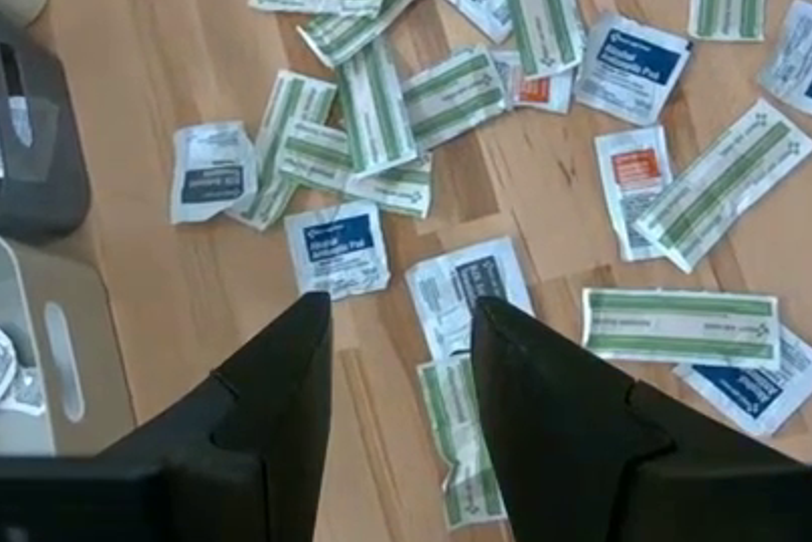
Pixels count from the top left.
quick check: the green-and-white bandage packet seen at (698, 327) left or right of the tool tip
Right
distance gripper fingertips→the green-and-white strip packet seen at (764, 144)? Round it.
Approximately 28 cm
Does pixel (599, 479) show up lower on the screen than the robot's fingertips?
Yes
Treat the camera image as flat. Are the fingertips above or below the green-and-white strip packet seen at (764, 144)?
Below
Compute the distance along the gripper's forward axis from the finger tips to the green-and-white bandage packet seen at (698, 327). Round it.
Approximately 17 cm
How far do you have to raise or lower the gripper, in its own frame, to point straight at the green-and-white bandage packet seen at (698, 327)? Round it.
10 cm down
